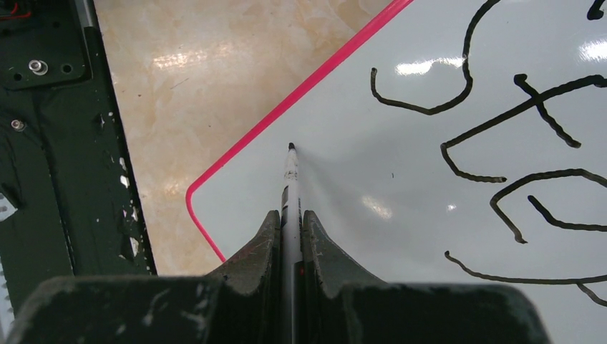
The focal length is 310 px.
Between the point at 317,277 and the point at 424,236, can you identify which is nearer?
the point at 317,277

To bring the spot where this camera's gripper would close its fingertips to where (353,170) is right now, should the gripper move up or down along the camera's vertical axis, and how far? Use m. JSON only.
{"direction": "up", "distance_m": 0.022}

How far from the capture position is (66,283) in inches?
1.32

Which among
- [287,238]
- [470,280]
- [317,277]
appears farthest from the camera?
[470,280]

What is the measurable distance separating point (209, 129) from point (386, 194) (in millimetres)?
194

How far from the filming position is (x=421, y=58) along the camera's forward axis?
0.133 m

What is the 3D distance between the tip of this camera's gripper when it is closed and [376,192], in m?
0.050

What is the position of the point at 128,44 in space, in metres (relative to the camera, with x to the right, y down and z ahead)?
(-0.165, -0.122, 0.287)

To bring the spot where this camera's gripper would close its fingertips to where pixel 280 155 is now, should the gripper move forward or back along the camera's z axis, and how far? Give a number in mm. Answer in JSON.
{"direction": "forward", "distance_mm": 45}

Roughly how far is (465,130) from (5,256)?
36.5 centimetres

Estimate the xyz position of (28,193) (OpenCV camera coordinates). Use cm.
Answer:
(-24.1, 1.7, 26.7)

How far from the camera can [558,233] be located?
0.135 metres

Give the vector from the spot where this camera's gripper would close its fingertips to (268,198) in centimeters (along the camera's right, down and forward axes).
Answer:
(-2.1, -0.4, 6.5)

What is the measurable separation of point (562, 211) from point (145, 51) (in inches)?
13.06

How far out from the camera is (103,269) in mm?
278

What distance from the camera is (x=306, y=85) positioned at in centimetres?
16.4

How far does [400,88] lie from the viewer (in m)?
0.142

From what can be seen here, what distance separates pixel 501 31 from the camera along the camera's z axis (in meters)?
0.115

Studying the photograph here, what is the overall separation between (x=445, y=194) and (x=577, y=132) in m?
0.056

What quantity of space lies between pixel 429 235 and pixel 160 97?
0.261 m

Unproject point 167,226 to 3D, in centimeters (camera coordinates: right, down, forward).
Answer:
(-12.9, 4.9, 28.9)

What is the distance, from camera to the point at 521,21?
112 mm

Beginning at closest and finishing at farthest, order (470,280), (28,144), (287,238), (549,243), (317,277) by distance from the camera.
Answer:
(317,277)
(287,238)
(549,243)
(470,280)
(28,144)

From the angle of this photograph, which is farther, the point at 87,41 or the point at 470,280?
the point at 87,41

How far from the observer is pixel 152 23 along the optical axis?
0.291m

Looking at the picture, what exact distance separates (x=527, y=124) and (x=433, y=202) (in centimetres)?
5.4

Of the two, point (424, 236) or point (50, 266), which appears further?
point (50, 266)
